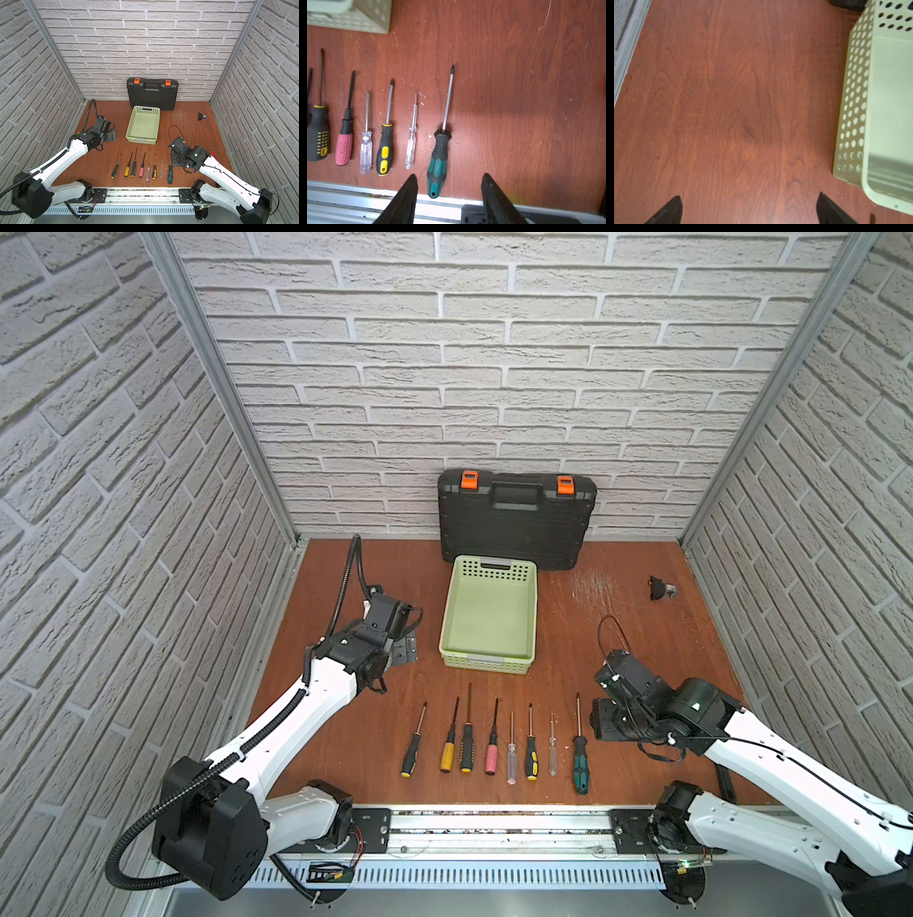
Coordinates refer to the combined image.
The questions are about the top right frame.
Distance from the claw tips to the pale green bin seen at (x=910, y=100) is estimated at 331mm.
